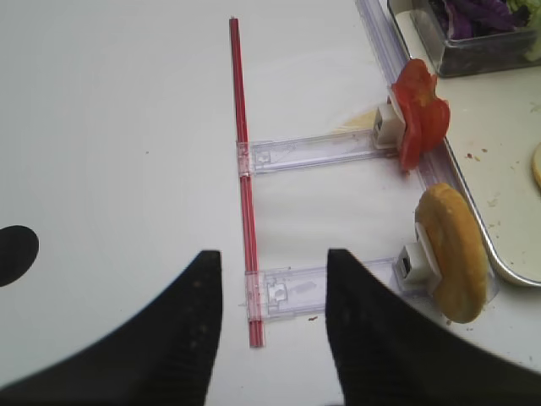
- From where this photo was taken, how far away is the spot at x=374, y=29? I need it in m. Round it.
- 0.48 meters or so.
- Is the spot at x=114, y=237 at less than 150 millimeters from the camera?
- No
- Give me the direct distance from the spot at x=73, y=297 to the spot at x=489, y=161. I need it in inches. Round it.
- Just about 15 inches.
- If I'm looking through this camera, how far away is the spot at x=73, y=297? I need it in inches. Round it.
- It's 13 inches away.
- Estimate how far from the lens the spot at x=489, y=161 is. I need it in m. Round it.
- The depth is 0.37 meters.
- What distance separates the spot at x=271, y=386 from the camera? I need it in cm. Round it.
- Estimated at 29 centimeters.
